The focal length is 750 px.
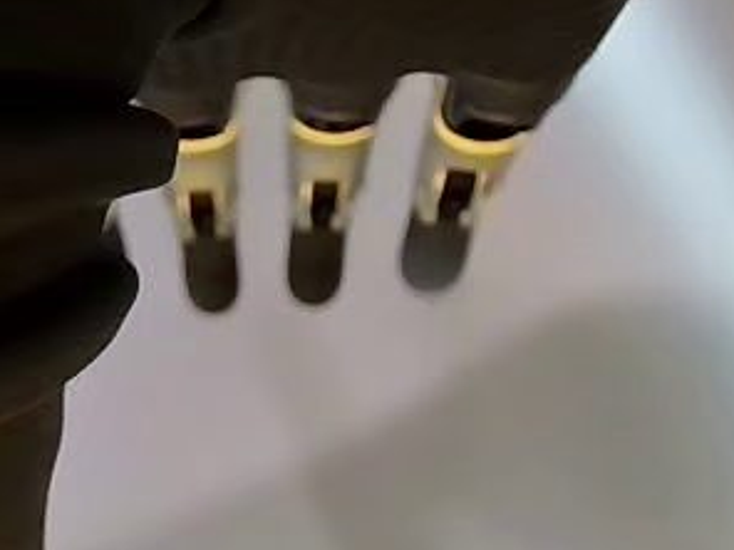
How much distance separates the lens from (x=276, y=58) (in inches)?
3.52

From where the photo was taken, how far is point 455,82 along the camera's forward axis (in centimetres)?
10.4

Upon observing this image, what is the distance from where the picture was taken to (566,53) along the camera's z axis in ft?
0.302

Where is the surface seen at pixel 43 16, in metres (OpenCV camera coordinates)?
(-0.021, -0.017, 0.049)

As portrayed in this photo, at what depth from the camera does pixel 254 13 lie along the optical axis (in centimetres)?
7.8

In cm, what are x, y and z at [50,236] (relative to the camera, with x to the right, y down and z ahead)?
(-2.4, -0.3, 5.5)

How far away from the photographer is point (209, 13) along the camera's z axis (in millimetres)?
73

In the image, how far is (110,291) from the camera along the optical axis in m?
0.061

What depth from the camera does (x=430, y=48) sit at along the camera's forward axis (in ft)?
0.286

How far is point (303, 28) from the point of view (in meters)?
0.083

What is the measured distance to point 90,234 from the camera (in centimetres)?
5.9

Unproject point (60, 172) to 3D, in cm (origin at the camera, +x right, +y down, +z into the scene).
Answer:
(-2.1, -0.7, 5.1)
